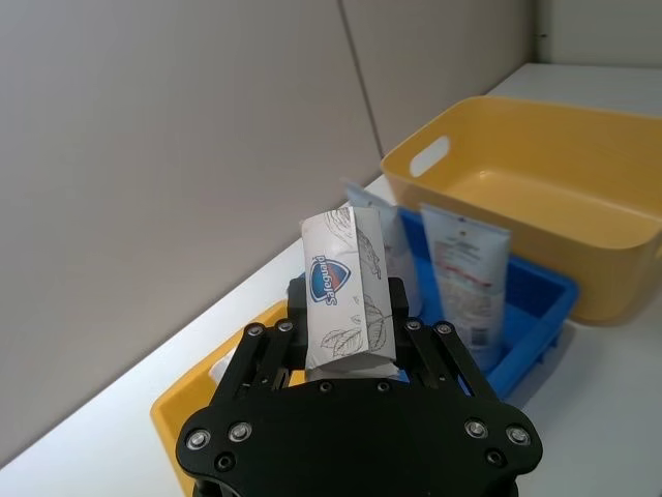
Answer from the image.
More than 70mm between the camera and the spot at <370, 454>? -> Yes
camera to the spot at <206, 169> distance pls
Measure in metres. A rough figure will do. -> 0.51m, roughly.
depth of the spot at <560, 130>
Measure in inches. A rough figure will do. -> About 19in from the camera.
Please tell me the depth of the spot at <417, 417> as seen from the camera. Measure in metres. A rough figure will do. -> That's 0.11m.
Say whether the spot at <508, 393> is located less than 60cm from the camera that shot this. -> Yes
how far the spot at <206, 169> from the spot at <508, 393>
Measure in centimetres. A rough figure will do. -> 42cm or so.
